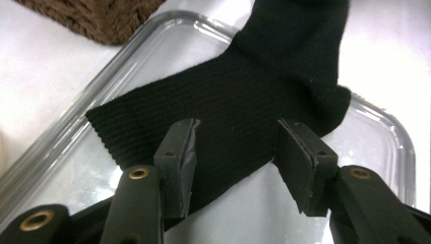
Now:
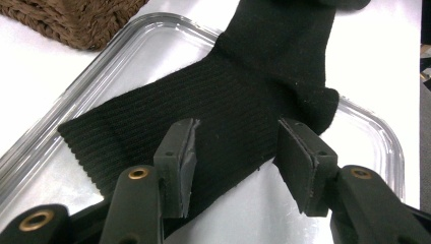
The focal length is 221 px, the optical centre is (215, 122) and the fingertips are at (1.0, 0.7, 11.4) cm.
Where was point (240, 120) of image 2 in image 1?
[254, 113]
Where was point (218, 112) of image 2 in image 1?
[233, 105]
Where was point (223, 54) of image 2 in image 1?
[239, 51]
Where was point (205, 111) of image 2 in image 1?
[221, 104]
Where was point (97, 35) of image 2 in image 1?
[120, 30]
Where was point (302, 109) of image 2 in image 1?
[315, 105]
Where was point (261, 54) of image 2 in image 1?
[277, 51]
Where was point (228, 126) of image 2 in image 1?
[241, 120]
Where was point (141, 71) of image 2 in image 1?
[161, 65]
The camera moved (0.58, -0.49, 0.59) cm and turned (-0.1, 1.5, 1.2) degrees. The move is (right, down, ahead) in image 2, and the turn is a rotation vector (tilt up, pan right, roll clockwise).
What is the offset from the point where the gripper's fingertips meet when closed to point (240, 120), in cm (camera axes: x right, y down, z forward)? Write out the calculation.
Same point in image 1: (254, 113)
Lens distortion: small
Corrected for the turn = (254, 113) rotated by (0.1, -1.5, -1.2) degrees = (248, 112)
Disparity in x = 248 − 240 = 8 px, too small to triangulate
Depth by eye ≈ 12.8 cm
Right of the camera = (x − centre x) × depth ÷ focal length = (240 − 215) × 12.8 ÷ 221 = 1.4 cm
Down from the camera = (y − centre y) × depth ÷ focal length = (120 − 122) × 12.8 ÷ 221 = -0.1 cm
Offset = (right, down, depth) − fingertips = (1.4, -0.1, 12.8) − (1.0, 0.7, 11.4) = (0.4, -0.8, 1.4) cm
Between the fingers? no
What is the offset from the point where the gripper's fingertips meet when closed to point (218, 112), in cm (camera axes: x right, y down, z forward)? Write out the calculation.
Same point in image 1: (233, 105)
Lens distortion: small
Corrected for the turn = (233, 105) rotated by (0.1, -1.5, -1.2) degrees = (227, 104)
Disparity in x = 227 − 218 = 9 px, too small to triangulate
Depth by eye ≈ 12.7 cm
Right of the camera = (x − centre x) × depth ÷ focal length = (218 − 215) × 12.7 ÷ 221 = 0.2 cm
Down from the camera = (y − centre y) × depth ÷ focal length = (112 − 122) × 12.7 ÷ 221 = -0.6 cm
Offset = (right, down, depth) − fingertips = (0.2, -0.6, 12.7) − (1.0, 0.7, 11.4) = (-0.8, -1.3, 1.3) cm
Between the fingers? no
